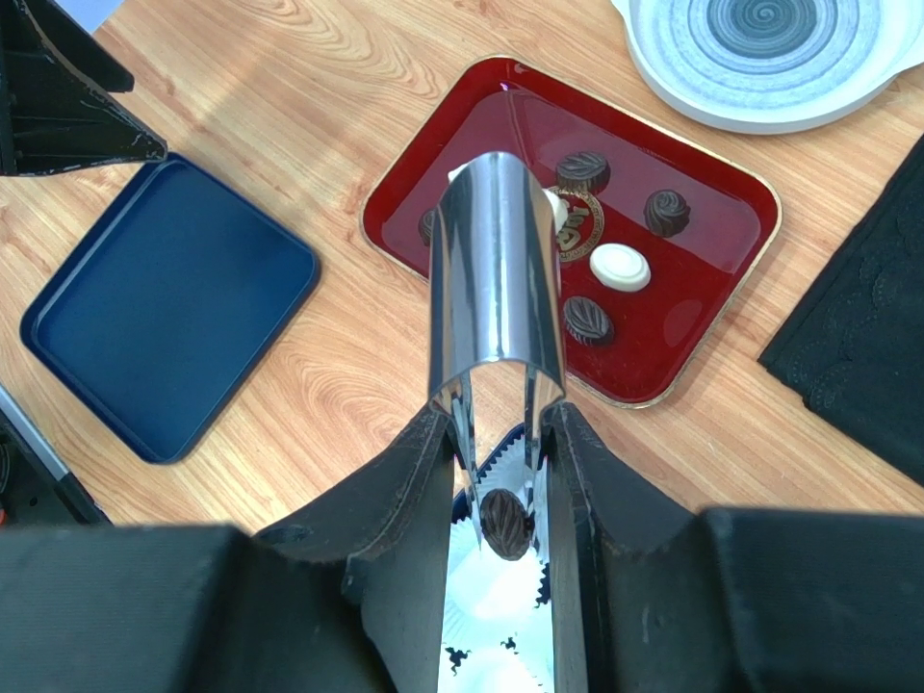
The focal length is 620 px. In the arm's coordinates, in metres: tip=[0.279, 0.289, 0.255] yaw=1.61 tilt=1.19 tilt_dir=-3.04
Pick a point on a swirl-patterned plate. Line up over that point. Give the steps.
Swirl-patterned plate: at (762, 65)
Spot straight below the gripper: (493, 415)
Error right in the image ~ 0.141 m
Error up in the image ~ 0.267 m
Image right, in the arm's axes = (cos(yaw), sin(yaw)) = (cos(1.61), sin(1.61)) = (-0.039, 0.999)
Image up, in the arm's axes = (-sin(yaw), cos(yaw)) = (-0.999, -0.039)
Move = error right * image right + error up * image up = 0.141 * (-0.039, 0.999) + 0.267 * (-0.999, -0.039) = (-0.272, 0.130) m
Target = tip + move = (0.279, 0.289) + (-0.272, 0.130) = (0.007, 0.419) m
Distance to move = sqrt((-0.272)**2 + 0.130**2) = 0.301 m
Lined up already (within 0.02 m)? 0.301 >= 0.02, so no
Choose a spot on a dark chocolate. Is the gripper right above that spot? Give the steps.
Dark chocolate: at (669, 210)
Spot straight below the gripper: (493, 415)
Error right in the image ~ 0.072 m
Error up in the image ~ 0.165 m
Image right, in the arm's axes = (cos(yaw), sin(yaw)) = (cos(1.61), sin(1.61)) = (-0.039, 0.999)
Image up, in the arm's axes = (-sin(yaw), cos(yaw)) = (-0.999, -0.039)
Move = error right * image right + error up * image up = 0.072 * (-0.039, 0.999) + 0.165 * (-0.999, -0.039) = (-0.168, 0.065) m
Target = tip + move = (0.279, 0.289) + (-0.168, 0.065) = (0.111, 0.354) m
Distance to move = sqrt((-0.168)**2 + 0.065**2) = 0.180 m
Lined up (within 0.02 m)? 0.180 >= 0.02, so no
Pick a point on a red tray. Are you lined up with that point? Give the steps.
Red tray: at (510, 112)
Spot straight below the gripper: (493, 415)
Error right in the image ~ -0.029 m (as if seen from straight overhead; perspective puts the point's pixel right of the landing spot)
Error up in the image ~ 0.260 m
Image right, in the arm's axes = (cos(yaw), sin(yaw)) = (cos(1.61), sin(1.61)) = (-0.039, 0.999)
Image up, in the arm's axes = (-sin(yaw), cos(yaw)) = (-0.999, -0.039)
Move = error right * image right + error up * image up = -0.029 * (-0.039, 0.999) + 0.260 * (-0.999, -0.039) = (-0.259, -0.039) m
Target = tip + move = (0.279, 0.289) + (-0.259, -0.039) = (0.020, 0.250) m
Distance to move = sqrt((-0.259)**2 + (-0.039)**2) = 0.262 m
Lined up (within 0.02 m)? 0.262 >= 0.02, so no
